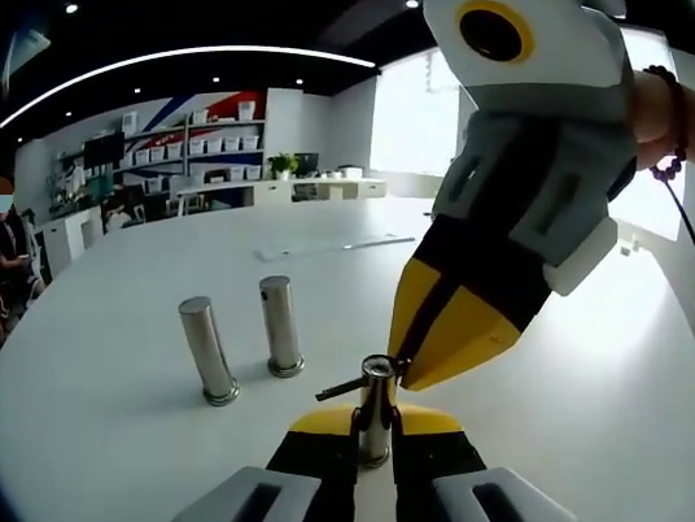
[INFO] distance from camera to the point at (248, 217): 73 centimeters
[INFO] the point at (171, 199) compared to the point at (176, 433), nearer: The point at (176, 433)
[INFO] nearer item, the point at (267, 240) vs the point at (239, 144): The point at (267, 240)
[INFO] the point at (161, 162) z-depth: 401 centimeters
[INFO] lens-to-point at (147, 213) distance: 349 centimeters
